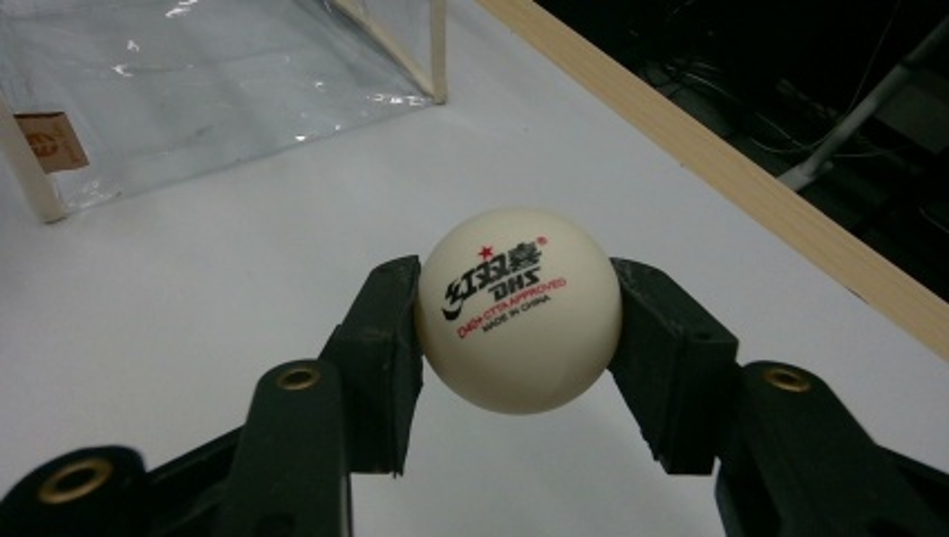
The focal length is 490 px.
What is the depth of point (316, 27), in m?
0.395
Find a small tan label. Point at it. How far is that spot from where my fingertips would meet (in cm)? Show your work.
Where the fingertips would meet: at (511, 305), depth ≈ 11.2 cm
Small tan label: at (41, 142), depth ≈ 21.9 cm
Forward = object depth - fingertip depth = 21.9 - 11.2 = 10.7 cm
Right of the fingertips ≈ -20.5 cm
Down from the fingertips ≈ -6.6 cm
Total distance = √(forward² + right² + down²) = √(10.7² + (-20.5)² + (-6.6)²) = 24.0 cm
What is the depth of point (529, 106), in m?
0.375
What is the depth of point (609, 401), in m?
0.235
